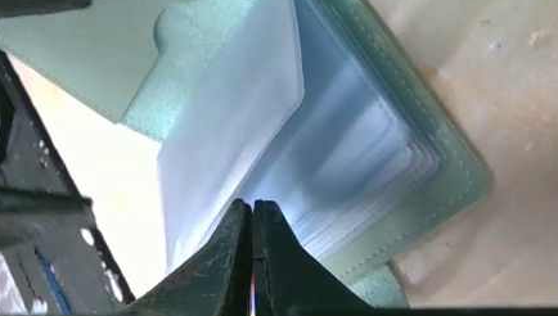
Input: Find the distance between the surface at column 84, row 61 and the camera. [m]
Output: 0.194
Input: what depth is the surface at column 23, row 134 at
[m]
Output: 0.329
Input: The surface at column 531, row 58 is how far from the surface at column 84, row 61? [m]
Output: 0.145
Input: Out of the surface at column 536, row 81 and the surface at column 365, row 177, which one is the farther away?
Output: surface at column 365, row 177
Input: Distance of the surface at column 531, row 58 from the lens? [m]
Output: 0.119
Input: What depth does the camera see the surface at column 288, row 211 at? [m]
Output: 0.171
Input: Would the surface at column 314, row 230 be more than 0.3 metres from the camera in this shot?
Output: no
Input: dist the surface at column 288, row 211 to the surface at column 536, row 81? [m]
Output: 0.081
